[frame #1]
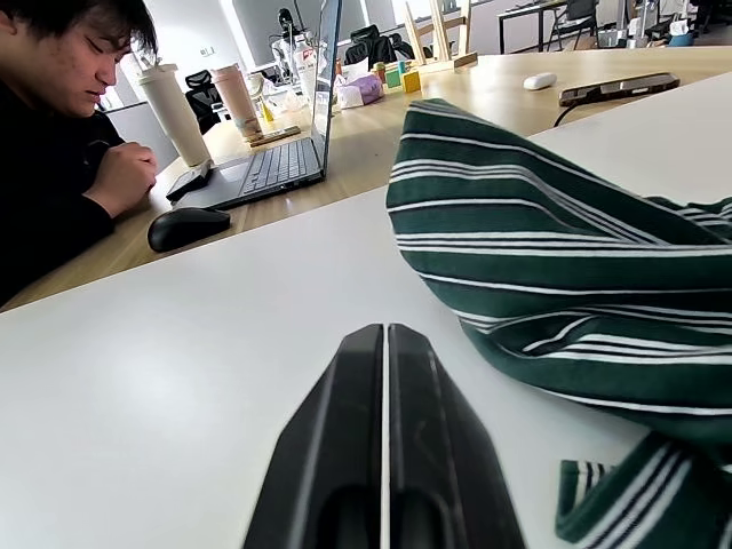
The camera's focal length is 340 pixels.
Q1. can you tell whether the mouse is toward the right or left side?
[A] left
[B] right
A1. A

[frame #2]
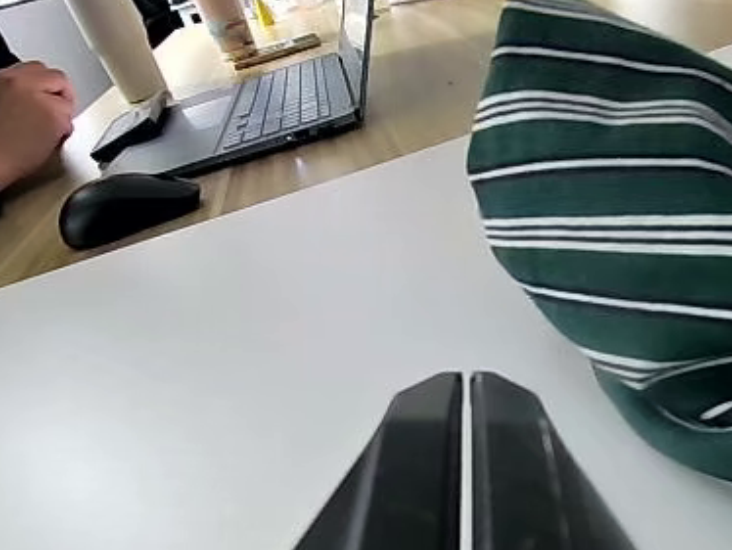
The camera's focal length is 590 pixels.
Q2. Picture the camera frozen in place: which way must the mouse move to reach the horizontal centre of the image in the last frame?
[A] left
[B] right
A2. B

